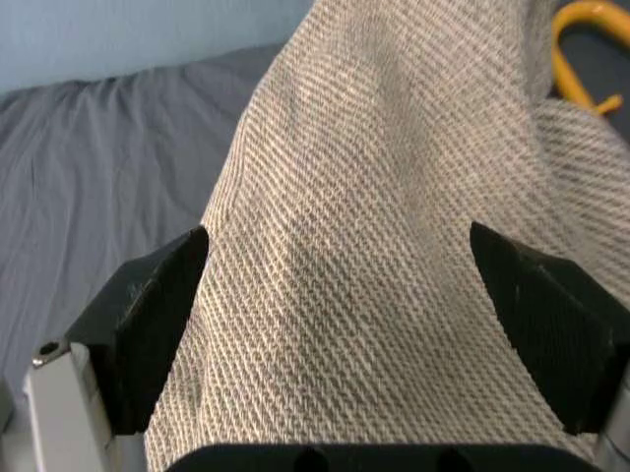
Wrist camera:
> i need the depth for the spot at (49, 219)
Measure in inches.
17.5 in.
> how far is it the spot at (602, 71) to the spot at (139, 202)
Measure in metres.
0.449 m.
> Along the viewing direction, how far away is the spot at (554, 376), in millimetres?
82 mm.
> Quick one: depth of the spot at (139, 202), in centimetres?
38.3 cm.
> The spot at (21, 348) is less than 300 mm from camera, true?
No.
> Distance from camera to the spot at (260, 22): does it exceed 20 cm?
Yes.
